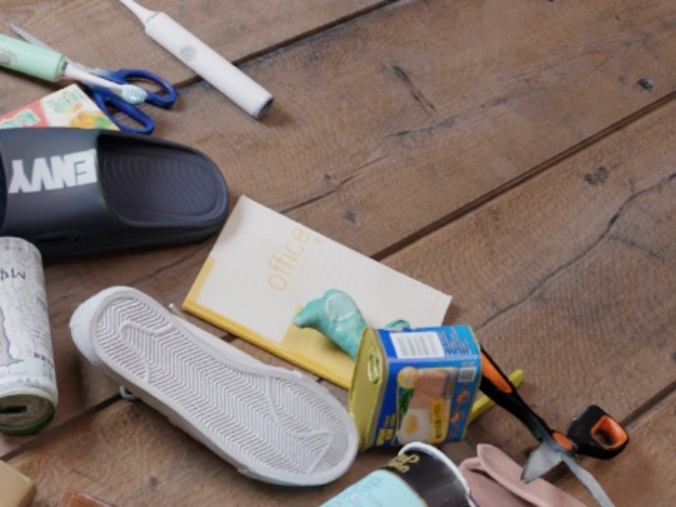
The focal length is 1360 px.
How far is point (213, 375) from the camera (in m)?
0.99
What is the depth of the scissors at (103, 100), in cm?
122.5
